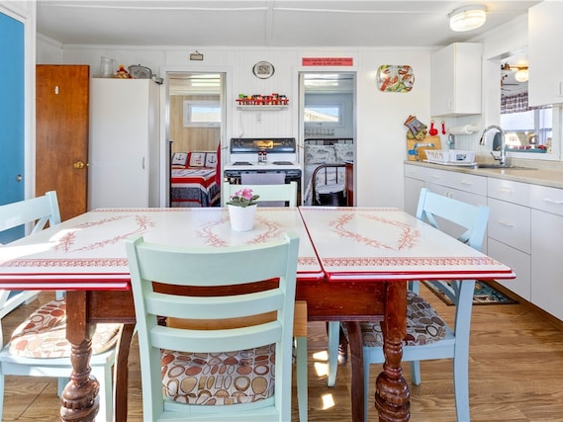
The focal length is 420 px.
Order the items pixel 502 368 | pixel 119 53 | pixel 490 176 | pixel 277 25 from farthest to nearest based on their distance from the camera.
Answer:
pixel 119 53, pixel 277 25, pixel 490 176, pixel 502 368

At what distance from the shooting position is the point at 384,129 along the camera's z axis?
494 cm

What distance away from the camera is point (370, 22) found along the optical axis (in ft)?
12.8

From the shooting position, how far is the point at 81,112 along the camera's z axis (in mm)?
4089

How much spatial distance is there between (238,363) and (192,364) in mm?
129

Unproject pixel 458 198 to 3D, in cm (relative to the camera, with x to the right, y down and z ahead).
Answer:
(148, -11, 357)

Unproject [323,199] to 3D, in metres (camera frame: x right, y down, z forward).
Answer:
(0.62, -0.18, 6.32)

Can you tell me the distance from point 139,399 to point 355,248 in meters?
1.15

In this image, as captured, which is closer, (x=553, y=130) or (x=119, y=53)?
(x=553, y=130)

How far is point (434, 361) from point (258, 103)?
135 inches

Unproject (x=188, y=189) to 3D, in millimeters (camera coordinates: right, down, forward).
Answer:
(-1240, -289, 5588)

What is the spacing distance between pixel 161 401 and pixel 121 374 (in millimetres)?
554

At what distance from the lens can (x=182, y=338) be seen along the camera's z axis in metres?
0.93

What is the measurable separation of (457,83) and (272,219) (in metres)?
3.25

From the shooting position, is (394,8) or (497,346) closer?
(497,346)

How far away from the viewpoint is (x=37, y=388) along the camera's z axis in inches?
71.3

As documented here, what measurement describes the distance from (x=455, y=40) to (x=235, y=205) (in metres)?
4.03

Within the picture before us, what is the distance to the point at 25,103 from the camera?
8.71 ft

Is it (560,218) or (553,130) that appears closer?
(560,218)

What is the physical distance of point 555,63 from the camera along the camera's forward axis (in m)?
2.85

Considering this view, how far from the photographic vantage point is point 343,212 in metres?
2.09

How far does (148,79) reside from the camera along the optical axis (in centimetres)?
435

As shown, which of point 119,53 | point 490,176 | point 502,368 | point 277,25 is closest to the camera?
point 502,368
